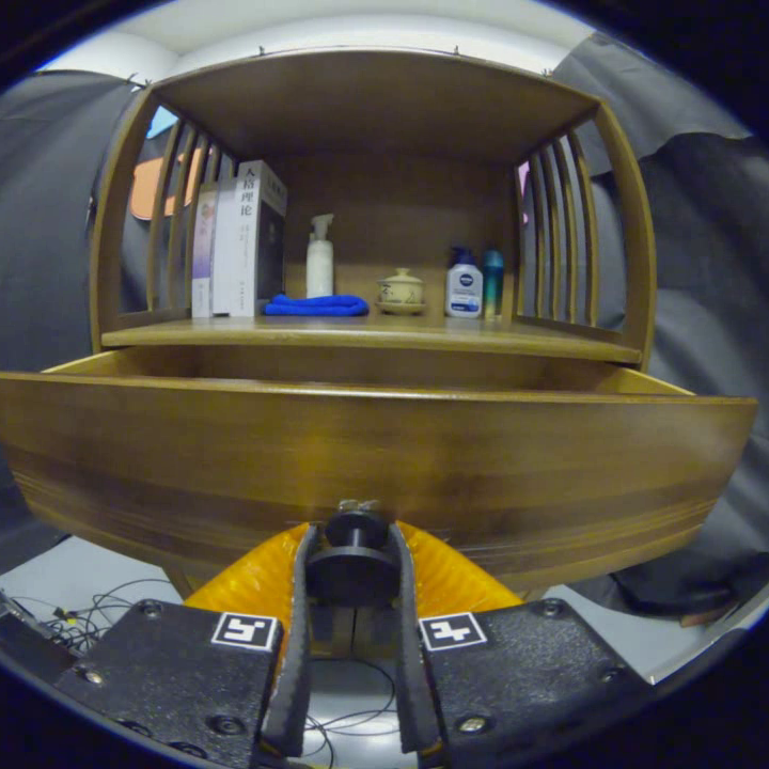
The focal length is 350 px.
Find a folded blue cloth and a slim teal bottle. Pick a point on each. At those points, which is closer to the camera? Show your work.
Folded blue cloth: pixel (315, 305), depth ≈ 46.8 cm
Slim teal bottle: pixel (492, 282), depth ≈ 57.3 cm
Comparison: 46.8 < 57.3
Closer to the camera: folded blue cloth
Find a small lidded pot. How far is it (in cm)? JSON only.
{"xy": [401, 291], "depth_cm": 53.3}
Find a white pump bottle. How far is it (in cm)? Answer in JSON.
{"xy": [319, 260], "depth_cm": 54.4}
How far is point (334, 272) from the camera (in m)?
0.597
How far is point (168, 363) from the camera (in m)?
0.351
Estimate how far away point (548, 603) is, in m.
0.064
